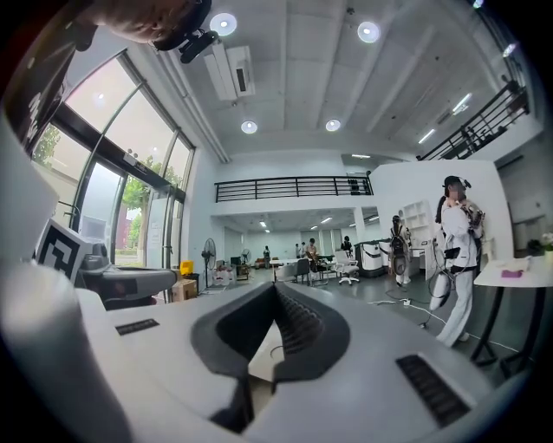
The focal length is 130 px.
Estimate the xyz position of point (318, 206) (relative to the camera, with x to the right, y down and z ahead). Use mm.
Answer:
(1401, -490, 4199)

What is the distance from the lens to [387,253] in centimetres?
303.2

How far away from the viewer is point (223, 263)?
462.7cm

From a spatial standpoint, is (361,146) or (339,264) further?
(361,146)

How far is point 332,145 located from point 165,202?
5909 mm

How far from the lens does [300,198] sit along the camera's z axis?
4.281 m

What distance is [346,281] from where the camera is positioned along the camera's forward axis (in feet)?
10.182

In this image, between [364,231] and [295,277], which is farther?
[364,231]

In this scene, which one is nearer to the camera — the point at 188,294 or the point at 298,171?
the point at 188,294

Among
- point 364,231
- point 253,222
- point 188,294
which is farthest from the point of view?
point 253,222

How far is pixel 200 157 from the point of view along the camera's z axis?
11.402 feet

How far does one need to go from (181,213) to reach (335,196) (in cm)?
481.2

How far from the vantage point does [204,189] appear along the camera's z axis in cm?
378.4

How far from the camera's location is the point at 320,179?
453.6 centimetres

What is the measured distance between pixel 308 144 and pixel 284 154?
1083 millimetres

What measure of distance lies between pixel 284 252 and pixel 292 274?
15.057 ft

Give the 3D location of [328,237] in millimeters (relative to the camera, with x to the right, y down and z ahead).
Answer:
(3103, 983, 7364)

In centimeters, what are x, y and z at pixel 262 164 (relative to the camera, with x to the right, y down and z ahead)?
(-55.2, -220.1, 473.8)

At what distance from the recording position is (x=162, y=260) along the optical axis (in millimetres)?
1804

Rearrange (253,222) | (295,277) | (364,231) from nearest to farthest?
1. (295,277)
2. (364,231)
3. (253,222)

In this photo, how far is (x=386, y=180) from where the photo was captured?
3.360 meters

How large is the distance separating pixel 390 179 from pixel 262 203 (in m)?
4.231

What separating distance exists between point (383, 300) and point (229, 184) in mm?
5402
